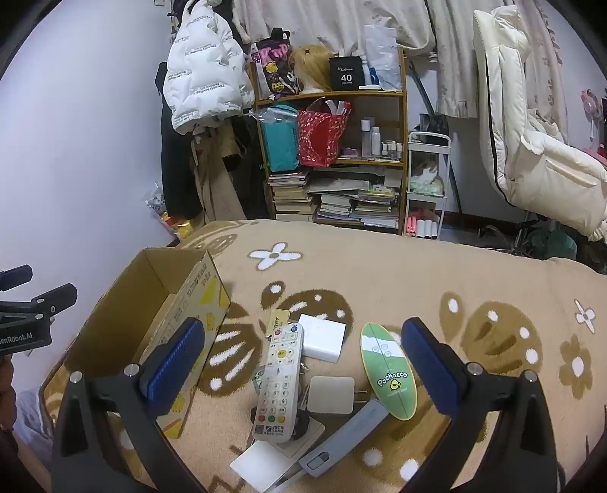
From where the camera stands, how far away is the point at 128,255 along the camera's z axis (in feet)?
3.32

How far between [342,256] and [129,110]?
1292 millimetres

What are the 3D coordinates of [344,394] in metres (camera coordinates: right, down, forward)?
(0.044, 0.156, 0.217)

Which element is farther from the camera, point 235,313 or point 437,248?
point 437,248

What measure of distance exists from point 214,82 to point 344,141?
2.293 ft

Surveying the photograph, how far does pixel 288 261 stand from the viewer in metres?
0.45

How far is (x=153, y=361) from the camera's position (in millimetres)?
62

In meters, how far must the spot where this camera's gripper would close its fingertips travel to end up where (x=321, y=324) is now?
0.18

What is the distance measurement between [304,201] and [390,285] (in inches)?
34.06

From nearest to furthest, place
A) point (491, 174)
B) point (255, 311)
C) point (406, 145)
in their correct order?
1. point (255, 311)
2. point (491, 174)
3. point (406, 145)

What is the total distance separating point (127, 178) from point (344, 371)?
1.28 metres

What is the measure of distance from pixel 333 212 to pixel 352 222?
0.357ft

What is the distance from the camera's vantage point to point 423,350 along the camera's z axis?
80mm

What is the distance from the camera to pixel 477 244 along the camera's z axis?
41.20 inches

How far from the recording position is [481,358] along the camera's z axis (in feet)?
0.73

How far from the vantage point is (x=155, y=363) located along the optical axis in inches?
2.43

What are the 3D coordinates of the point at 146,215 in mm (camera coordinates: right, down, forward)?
(-876, -201, 1082)

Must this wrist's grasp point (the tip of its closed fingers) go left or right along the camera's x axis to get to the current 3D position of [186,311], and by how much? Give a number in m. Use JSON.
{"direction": "left", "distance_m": 0.143}

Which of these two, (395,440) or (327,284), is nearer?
(395,440)

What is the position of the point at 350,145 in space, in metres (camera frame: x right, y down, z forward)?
(0.240, -0.539, 1.096)

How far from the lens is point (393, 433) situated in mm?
184

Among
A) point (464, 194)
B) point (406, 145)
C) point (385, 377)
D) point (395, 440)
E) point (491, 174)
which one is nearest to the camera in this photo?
point (395, 440)

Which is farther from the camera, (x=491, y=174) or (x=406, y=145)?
(x=406, y=145)

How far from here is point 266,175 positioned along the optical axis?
1146 mm

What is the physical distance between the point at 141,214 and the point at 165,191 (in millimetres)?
227

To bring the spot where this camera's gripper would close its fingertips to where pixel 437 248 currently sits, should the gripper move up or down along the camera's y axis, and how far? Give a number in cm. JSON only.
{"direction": "up", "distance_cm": 4.3}

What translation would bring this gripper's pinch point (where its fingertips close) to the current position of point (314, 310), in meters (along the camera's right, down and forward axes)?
(0.015, 0.052, 0.215)
